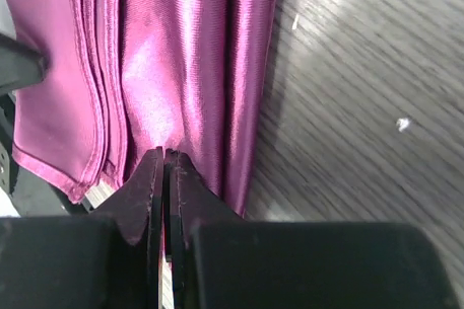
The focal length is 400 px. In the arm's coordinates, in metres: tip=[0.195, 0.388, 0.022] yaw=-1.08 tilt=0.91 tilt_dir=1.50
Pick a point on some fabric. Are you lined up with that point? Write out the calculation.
Fabric: pixel (175, 2)
Spot straight below the gripper: (177, 156)
Gap right in the picture ≈ 0.009 m
Gap up in the picture ≈ 0.060 m
Picture right, in the arm's axes = (cos(yaw), sin(yaw)) = (cos(-1.08), sin(-1.08)) = (0.471, -0.882)
Picture up, in the arm's axes = (-sin(yaw), cos(yaw)) = (0.882, 0.471)
Move = gap right × picture right + gap up × picture up = 0.009 × (0.471, -0.882) + 0.060 × (0.882, 0.471) = (0.057, 0.020) m
Goal = tip + move = (0.195, 0.388) + (0.057, 0.020) = (0.252, 0.408) m
Length of the move = √(0.057² + 0.020²) = 0.060 m
Lined up (within 0.02 m)? 0.060 ≥ 0.02, so no
